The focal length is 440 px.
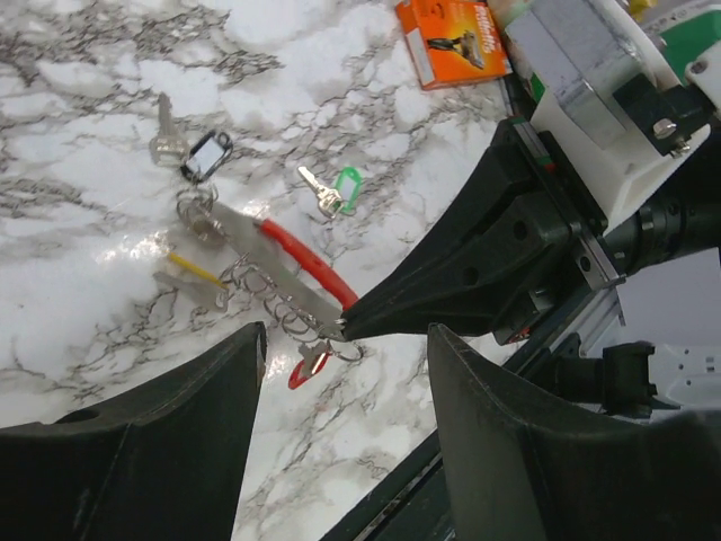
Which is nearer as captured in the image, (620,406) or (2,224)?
(2,224)

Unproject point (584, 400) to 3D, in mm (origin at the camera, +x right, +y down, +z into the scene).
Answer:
(299, 169, 593)

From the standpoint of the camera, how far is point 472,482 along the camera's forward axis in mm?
88

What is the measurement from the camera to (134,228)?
284 mm

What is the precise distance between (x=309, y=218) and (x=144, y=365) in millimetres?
175

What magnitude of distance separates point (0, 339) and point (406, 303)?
0.706ft

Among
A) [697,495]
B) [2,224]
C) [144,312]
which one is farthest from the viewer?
[144,312]

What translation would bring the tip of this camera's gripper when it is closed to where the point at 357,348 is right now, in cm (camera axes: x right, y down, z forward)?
(0.1, 4.7, 25.0)

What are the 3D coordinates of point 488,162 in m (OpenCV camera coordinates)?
(0.051, -0.046, 0.178)

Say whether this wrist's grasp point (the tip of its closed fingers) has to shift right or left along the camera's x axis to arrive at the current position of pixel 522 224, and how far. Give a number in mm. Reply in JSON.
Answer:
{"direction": "right", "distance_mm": 68}

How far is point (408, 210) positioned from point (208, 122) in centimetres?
22.3

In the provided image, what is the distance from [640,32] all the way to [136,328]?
0.288m

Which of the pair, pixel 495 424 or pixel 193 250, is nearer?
pixel 495 424

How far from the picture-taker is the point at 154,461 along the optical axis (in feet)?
0.233

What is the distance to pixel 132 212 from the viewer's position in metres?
0.285

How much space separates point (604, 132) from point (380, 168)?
328 mm

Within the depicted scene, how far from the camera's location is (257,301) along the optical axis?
0.338 m

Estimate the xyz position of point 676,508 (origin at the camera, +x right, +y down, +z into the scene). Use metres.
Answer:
(0.026, 0.019, 0.036)

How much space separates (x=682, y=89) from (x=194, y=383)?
15.2 centimetres

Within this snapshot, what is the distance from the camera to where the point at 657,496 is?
0.038 m

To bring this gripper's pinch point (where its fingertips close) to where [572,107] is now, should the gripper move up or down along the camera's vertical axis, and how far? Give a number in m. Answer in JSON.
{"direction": "up", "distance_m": 0.067}

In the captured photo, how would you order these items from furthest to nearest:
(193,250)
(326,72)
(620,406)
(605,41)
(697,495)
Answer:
(620,406), (326,72), (193,250), (605,41), (697,495)

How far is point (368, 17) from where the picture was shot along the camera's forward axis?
473mm

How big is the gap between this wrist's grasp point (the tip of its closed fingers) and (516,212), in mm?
80

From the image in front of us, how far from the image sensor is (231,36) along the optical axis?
353 mm

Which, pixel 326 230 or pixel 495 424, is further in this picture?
pixel 326 230

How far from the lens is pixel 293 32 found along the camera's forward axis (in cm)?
39.8
